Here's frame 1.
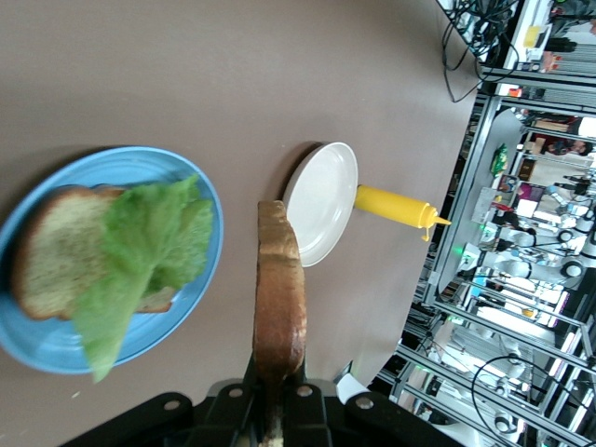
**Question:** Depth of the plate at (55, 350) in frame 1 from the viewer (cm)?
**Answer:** 28.6

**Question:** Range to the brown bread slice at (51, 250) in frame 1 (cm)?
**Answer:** 25.2

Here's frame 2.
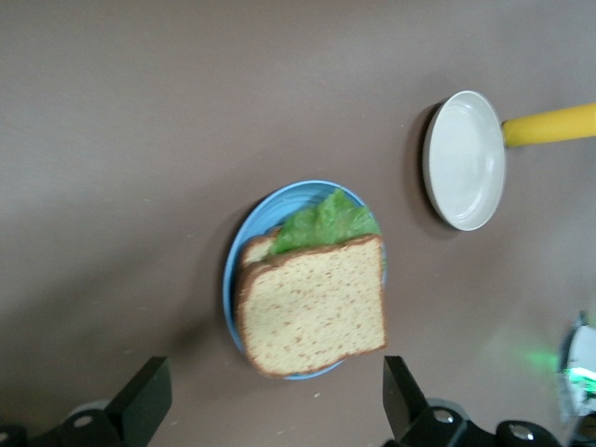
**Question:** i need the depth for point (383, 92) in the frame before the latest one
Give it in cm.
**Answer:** 66.5

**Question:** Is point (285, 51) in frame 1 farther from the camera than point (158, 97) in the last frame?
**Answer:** Yes.

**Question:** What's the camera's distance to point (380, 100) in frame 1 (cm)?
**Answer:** 66.4

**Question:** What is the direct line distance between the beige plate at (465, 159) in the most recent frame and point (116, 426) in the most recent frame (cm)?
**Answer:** 55.3

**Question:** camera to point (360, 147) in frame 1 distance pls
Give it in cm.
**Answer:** 66.2

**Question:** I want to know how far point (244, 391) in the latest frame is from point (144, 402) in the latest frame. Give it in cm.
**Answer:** 24.8

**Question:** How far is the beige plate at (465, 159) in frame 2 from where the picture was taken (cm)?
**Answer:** 54.2

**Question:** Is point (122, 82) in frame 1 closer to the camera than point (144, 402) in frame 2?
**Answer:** No.

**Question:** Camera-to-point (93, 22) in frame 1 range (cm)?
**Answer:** 24.9

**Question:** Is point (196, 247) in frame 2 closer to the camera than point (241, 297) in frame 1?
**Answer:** Yes.

